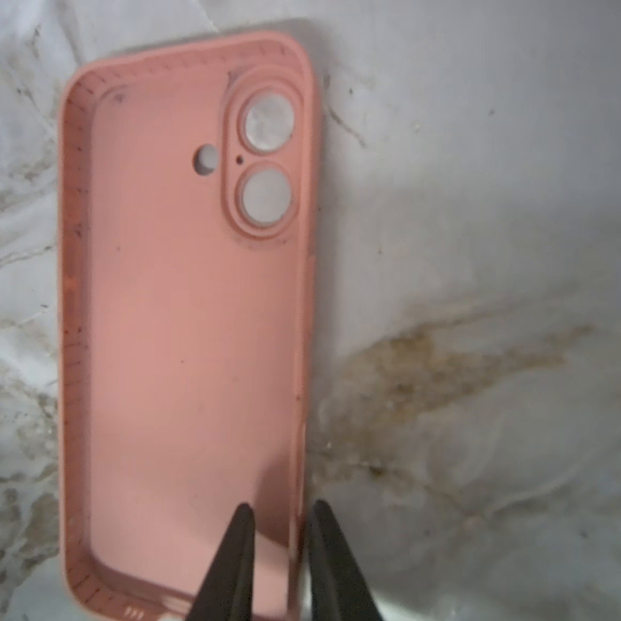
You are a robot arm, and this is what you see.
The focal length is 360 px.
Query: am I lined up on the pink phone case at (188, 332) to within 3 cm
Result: nope
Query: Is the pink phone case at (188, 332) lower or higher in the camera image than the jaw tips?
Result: higher
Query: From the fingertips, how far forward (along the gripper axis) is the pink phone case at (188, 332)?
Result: 0.03 m
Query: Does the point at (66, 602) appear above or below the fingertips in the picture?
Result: below
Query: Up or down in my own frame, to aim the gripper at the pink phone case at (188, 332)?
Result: up
